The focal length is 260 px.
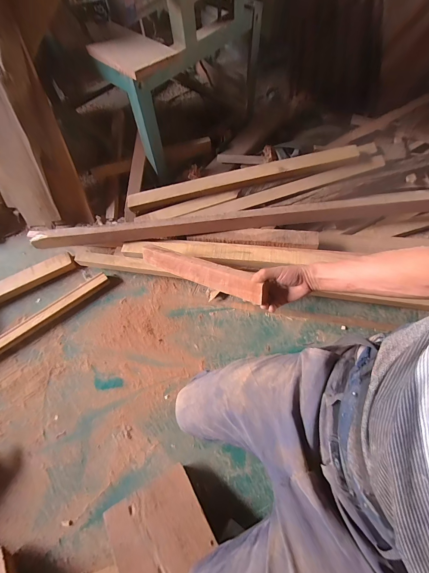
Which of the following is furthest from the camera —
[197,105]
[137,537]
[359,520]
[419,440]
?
[197,105]

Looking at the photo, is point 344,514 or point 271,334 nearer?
point 344,514

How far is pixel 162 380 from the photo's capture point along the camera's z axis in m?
0.746

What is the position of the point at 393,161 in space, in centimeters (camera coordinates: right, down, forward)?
(61.9, -43.1, 91.3)

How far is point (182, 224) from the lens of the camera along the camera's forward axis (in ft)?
2.755

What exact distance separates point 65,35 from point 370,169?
100.4cm

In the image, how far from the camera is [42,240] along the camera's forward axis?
0.863 metres

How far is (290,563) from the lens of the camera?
37.1cm

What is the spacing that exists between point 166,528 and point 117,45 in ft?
3.862

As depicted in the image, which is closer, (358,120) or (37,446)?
(37,446)

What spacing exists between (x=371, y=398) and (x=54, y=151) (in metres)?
1.058

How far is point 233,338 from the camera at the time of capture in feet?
2.596

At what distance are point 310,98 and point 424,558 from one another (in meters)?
1.537

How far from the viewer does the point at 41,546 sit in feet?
1.959

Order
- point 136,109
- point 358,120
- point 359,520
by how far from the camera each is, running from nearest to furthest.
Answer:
point 359,520 → point 136,109 → point 358,120

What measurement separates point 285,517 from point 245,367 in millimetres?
243

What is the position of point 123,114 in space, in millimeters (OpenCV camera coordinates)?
(-357, -674, 1034)

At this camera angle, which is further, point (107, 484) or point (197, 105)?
point (197, 105)

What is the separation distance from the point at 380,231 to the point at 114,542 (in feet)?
3.625

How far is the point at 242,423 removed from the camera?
0.506m

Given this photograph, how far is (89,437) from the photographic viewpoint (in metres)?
0.691

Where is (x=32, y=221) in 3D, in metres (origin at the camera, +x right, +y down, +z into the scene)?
(-0.689, -0.244, 1.002)

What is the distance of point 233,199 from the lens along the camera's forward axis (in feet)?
2.902
